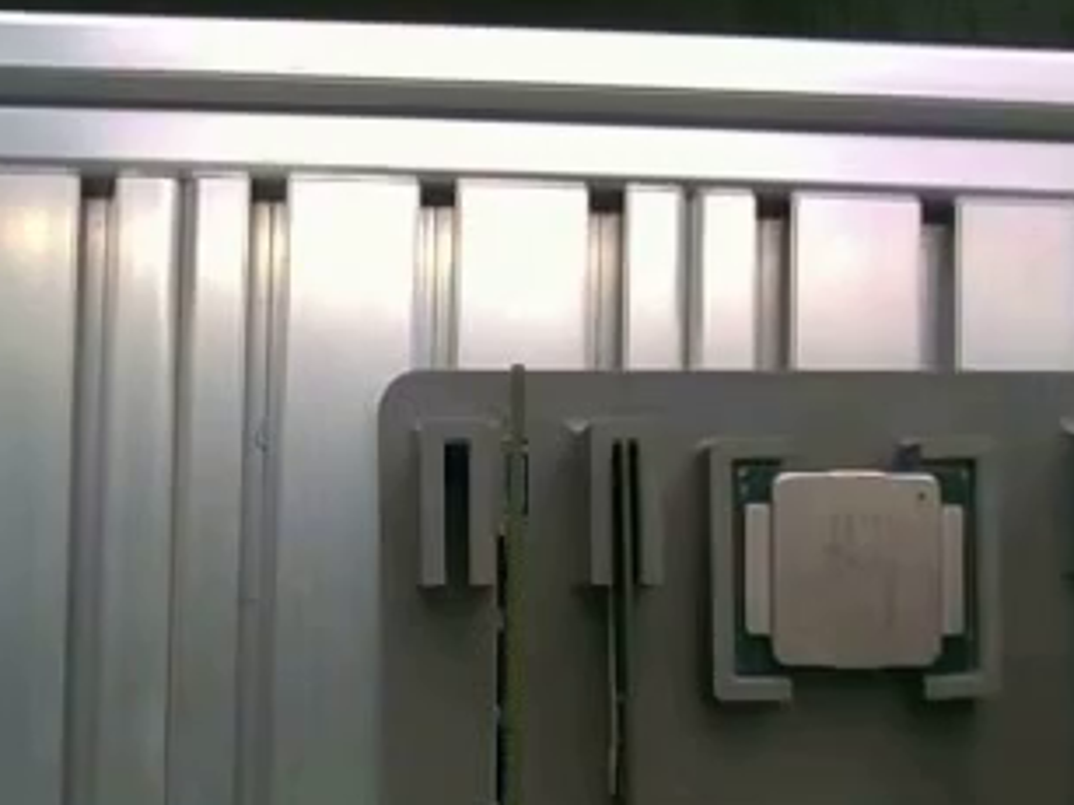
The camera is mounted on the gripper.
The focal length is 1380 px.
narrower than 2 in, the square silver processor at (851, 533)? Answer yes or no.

Yes.

